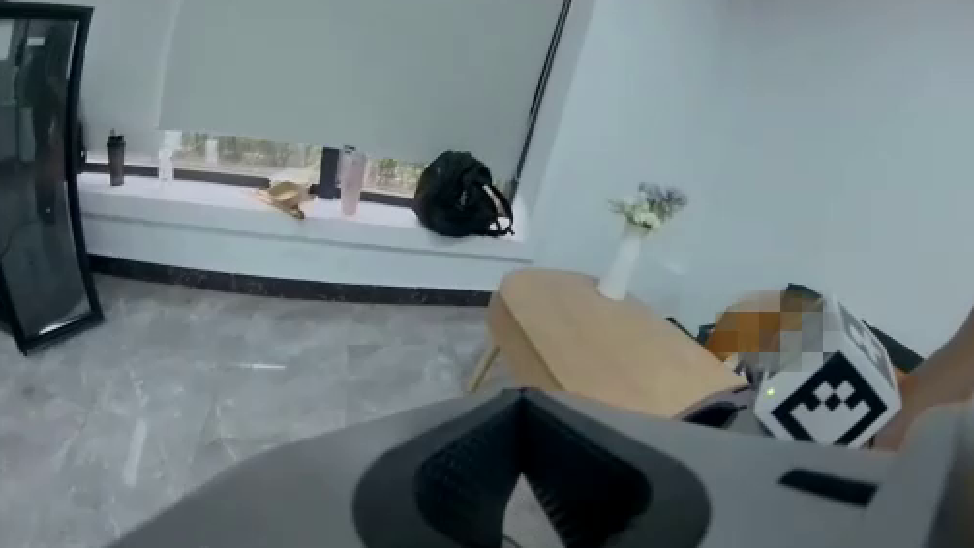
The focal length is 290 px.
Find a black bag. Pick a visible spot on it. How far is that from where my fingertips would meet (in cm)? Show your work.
Where the fingertips would meet: pixel (536, 383), depth ≈ 11.0 cm
Black bag: pixel (461, 196), depth ≈ 108.9 cm
Forward = object depth − fingertip depth = 108.9 − 11.0 = 97.9 cm
Right of the fingertips ≈ -21.5 cm
Down from the fingertips ≈ -25.3 cm
Total distance = √(forward² + right² + down²) = √(97.9² + (-21.5)² + (-25.3)²) = 103.4 cm
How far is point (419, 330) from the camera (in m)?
1.16
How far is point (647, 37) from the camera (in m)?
1.20
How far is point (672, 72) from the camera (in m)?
1.33
